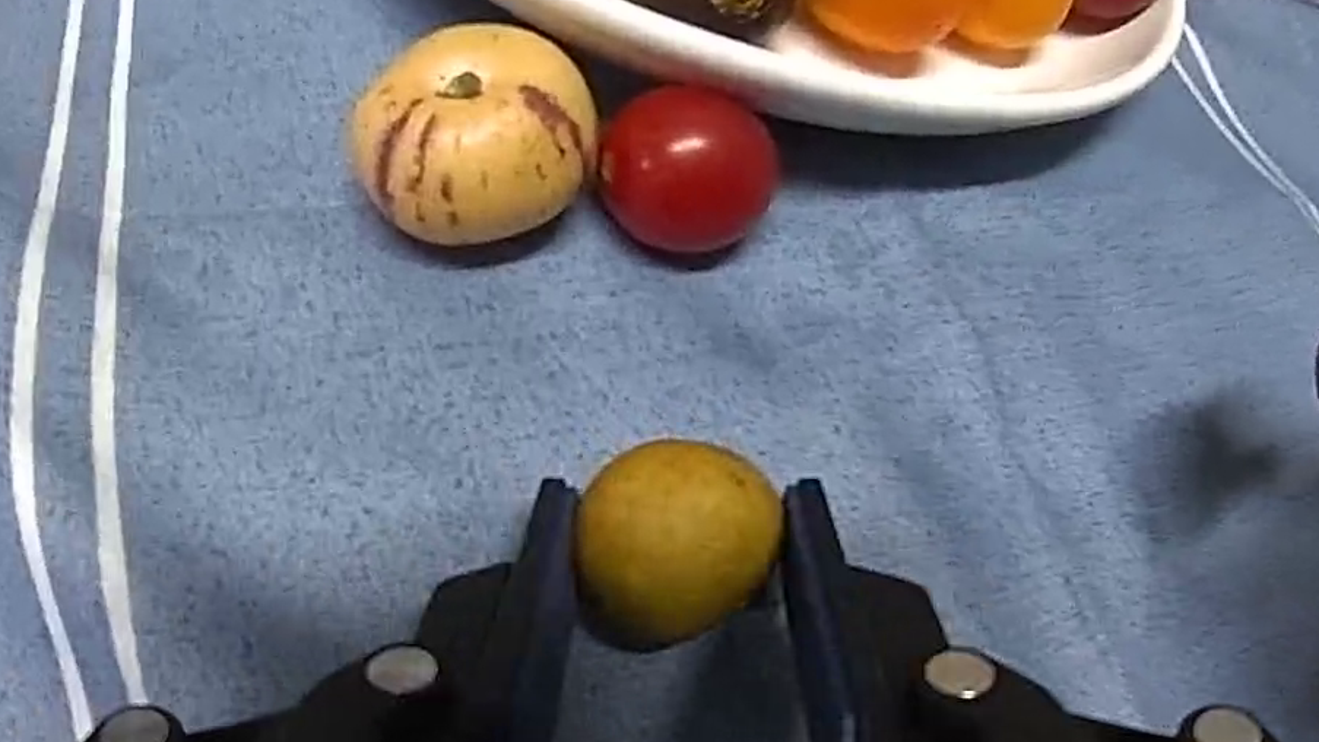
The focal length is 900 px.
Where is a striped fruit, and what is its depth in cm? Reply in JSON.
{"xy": [472, 135], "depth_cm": 13.5}
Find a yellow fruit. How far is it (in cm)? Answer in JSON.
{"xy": [679, 565], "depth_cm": 10.8}
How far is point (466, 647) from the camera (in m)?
0.086
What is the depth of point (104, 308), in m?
0.124
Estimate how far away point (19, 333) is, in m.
0.114
